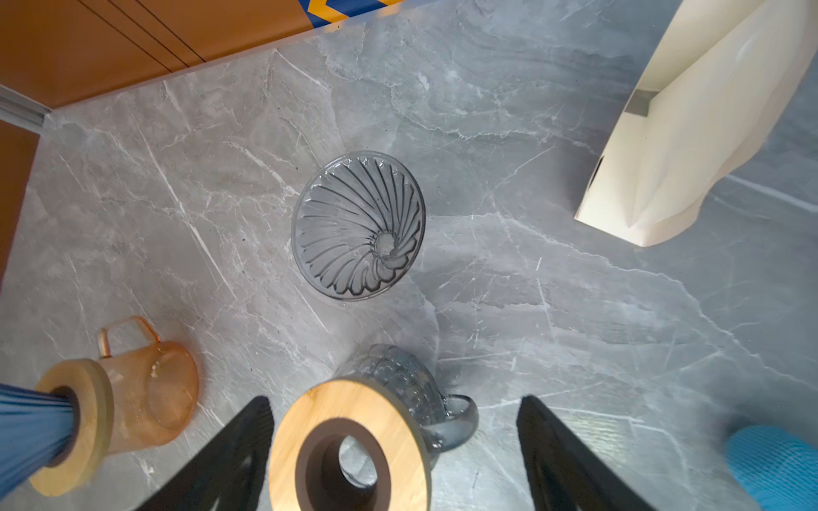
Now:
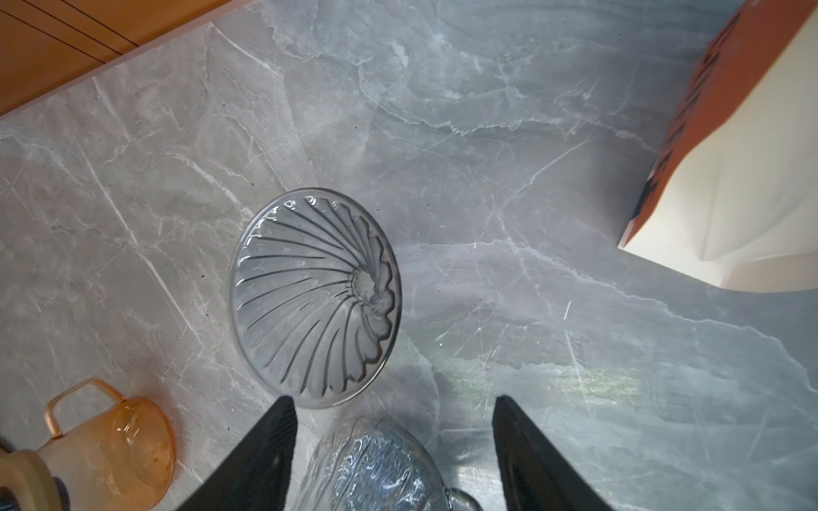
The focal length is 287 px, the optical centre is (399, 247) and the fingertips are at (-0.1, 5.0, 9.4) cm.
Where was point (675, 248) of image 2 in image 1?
[612, 219]
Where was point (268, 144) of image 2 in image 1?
[313, 138]
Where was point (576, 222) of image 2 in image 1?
[546, 201]
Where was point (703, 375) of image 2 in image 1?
[633, 308]
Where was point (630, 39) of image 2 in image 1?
[582, 84]
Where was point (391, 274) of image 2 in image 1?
[418, 227]
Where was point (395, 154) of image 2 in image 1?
[415, 150]
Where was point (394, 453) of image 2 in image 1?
[403, 372]
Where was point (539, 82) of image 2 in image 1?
[522, 107]
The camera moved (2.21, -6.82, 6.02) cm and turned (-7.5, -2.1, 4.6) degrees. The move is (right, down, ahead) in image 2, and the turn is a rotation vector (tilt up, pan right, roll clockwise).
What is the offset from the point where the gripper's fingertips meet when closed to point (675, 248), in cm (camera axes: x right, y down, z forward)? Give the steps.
Same point in image 1: (612, 219)
Lens distortion: small
With the camera's turn undone = (612, 219) rotated by (7.5, 2.1, -4.6) degrees = (630, 160)
Parallax in y = 160 - 248 = -88 px
Pixels from centre = 160 - 247 = -87 px
Depth = (focal length · move down - pixels from centre · move ahead) / parallax = (287 · (-6.82) - (-87) · 6.02) / (-88) = (-1957.34 - (-523.74)) / (-88) = -1433.6 / (-88) = 16.3 cm
Right of the camera = (x - centre x) · depth / focal length = (675 - 399) · 16.3 / 287 = 15.7 cm
Down from the camera = (y - centre y) · depth / focal length = (248 - 247) · 16.3 / 287 = 0.1 cm
From the fingertips = (right, down, depth) - fingertips = (15.7, 0.1, 16.3) - (-0.1, 5.0, 9.4) = (15.8, -4.9, 6.9) cm
Between the fingers? no
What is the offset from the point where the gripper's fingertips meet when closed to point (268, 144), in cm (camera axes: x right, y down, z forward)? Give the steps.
Same point in image 1: (313, 138)
Lens distortion: small, but non-square pixels can throw off triangulation
Depth by eye ≈ 27.5 cm
Right of the camera ≈ -12.5 cm
Down from the camera ≈ -9.2 cm
From the fingertips = (right, down, depth) - fingertips = (-12.5, -9.2, 27.5) - (-0.1, 5.0, 9.4) = (-12.4, -14.2, 18.1) cm
Between the fingers? no
